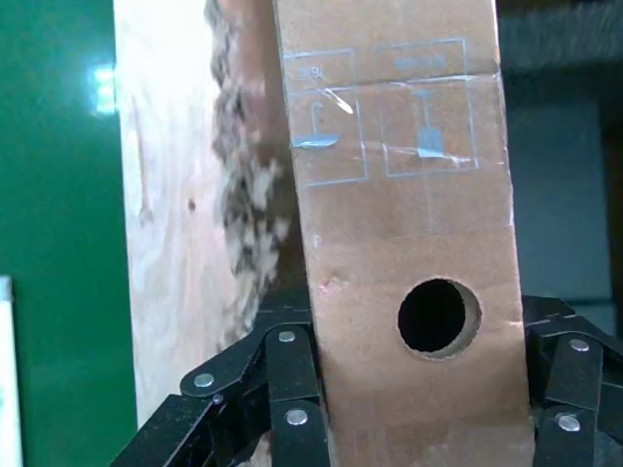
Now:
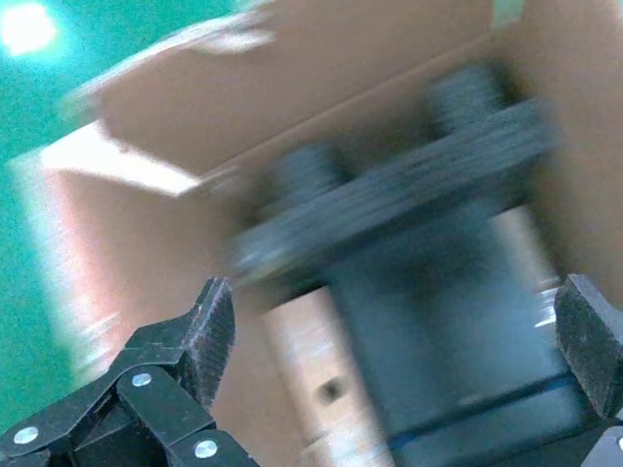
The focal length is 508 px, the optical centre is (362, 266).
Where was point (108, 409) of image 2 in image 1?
on the gripper
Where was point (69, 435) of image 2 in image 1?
on the gripper
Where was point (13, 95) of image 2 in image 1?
out of view
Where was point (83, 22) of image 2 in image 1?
out of view
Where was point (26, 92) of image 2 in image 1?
out of view
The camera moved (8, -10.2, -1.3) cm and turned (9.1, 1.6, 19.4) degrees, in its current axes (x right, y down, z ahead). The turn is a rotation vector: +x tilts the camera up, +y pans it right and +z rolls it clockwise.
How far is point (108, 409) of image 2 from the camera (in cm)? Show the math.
Same point in image 1: it moves with the camera, so can't triangulate
Depth ≈ 10.6 cm
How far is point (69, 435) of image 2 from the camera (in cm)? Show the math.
Same point in image 1: it moves with the camera, so can't triangulate
Depth ≈ 9.4 cm
